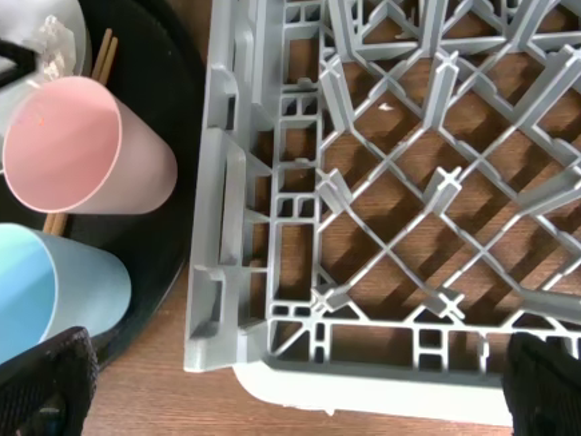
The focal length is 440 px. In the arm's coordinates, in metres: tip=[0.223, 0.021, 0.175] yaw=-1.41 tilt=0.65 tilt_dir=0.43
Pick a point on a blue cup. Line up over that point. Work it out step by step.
Blue cup: at (31, 284)
Where the gripper would land: (354, 308)
Error right in the image ≈ -0.208 m
Error up in the image ≈ 0.012 m
Image right, in the arm's axes = (cos(yaw), sin(yaw)) = (cos(-1.41), sin(-1.41)) = (0.160, -0.987)
Image up, in the arm's axes = (-sin(yaw), cos(yaw)) = (0.987, 0.160)
Move = error right × image right + error up × image up = -0.208 × (0.160, -0.987) + 0.012 × (0.987, 0.160) = (-0.021, 0.207) m
Goal = tip + move = (0.223, 0.021) + (-0.021, 0.207) = (0.202, 0.228) m
Distance to move = √((-0.021)² + 0.207²) = 0.208 m
Already lined up (within 0.02 m)? 0.208 ≥ 0.02, so no
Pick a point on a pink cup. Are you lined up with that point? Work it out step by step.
Pink cup: at (88, 159)
Where the gripper would land: (354, 308)
Error right in the image ≈ -0.166 m
Error up in the image ≈ 0.091 m
Image right, in the arm's axes = (cos(yaw), sin(yaw)) = (cos(-1.41), sin(-1.41)) = (0.160, -0.987)
Image up, in the arm's axes = (-sin(yaw), cos(yaw)) = (0.987, 0.160)
Move = error right × image right + error up × image up = -0.166 × (0.160, -0.987) + 0.091 × (0.987, 0.160) = (0.063, 0.178) m
Goal = tip + move = (0.223, 0.021) + (0.063, 0.178) = (0.286, 0.199) m
Distance to move = √(0.063² + 0.178²) = 0.189 m
Lined up (within 0.02 m)? 0.189 ≥ 0.02, so no
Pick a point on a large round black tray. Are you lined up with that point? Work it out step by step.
Large round black tray: at (159, 72)
Where the gripper would land: (354, 308)
Error right in the image ≈ -0.148 m
Error up in the image ≈ 0.174 m
Image right, in the arm's axes = (cos(yaw), sin(yaw)) = (cos(-1.41), sin(-1.41)) = (0.160, -0.987)
Image up, in the arm's axes = (-sin(yaw), cos(yaw)) = (0.987, 0.160)
Move = error right × image right + error up × image up = -0.148 × (0.160, -0.987) + 0.174 × (0.987, 0.160) = (0.148, 0.174) m
Goal = tip + move = (0.223, 0.021) + (0.148, 0.174) = (0.371, 0.195) m
Distance to move = √(0.148² + 0.174²) = 0.228 m
Lined up (within 0.02 m)? 0.228 ≥ 0.02, so no
